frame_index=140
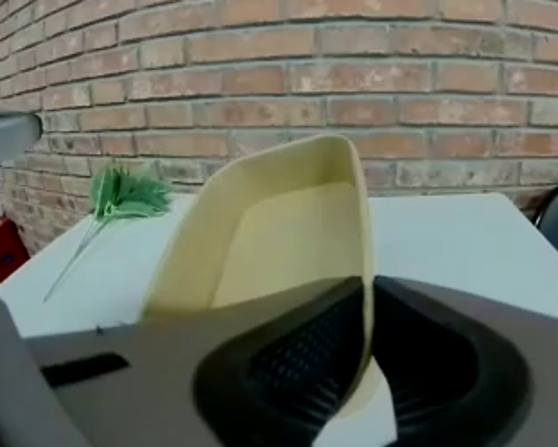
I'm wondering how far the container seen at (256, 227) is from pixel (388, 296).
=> I'd say 12.0 centimeters.
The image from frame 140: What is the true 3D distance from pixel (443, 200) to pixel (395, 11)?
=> Roughly 33.1 centimeters in a straight line.
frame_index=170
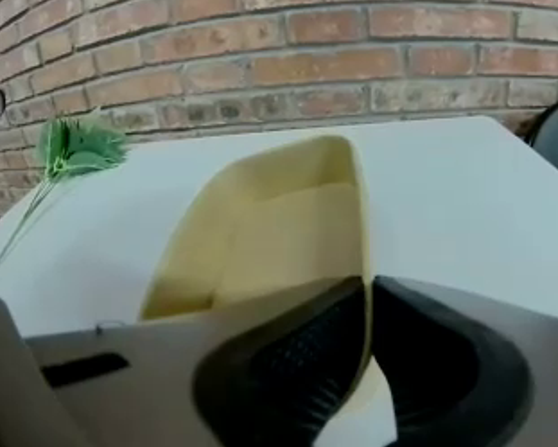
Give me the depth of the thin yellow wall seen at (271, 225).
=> About 19.3 centimeters from the camera.
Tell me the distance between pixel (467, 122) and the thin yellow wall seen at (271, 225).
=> Looks like 35.1 centimeters.
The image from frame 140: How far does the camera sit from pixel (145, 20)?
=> 42.5 centimeters, roughly.
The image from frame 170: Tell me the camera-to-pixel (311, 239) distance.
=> 17.1 centimeters or so.
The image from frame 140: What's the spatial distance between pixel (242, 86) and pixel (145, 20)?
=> I get 24.3 centimeters.
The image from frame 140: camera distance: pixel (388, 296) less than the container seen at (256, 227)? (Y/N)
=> Y
